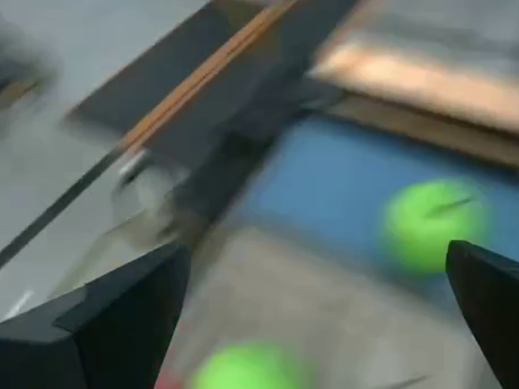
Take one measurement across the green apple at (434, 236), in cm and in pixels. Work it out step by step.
True span ≈ 7.8 cm
Edges: (434, 181), (434, 271)
Apparent span = 271 − 181 = 90 px
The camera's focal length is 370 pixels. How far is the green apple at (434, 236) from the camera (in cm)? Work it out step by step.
Depth = focal length × true span ÷ apparent span = 370 × 7.8 ÷ 90 = 32.1 cm
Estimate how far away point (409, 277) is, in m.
0.331
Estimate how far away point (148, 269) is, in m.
0.085
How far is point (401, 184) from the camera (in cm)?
39.1
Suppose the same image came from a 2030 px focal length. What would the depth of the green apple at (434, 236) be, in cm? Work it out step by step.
Depth = focal length × true span ÷ apparent span = 2030 × 7.8 ÷ 90 = 175.9 cm
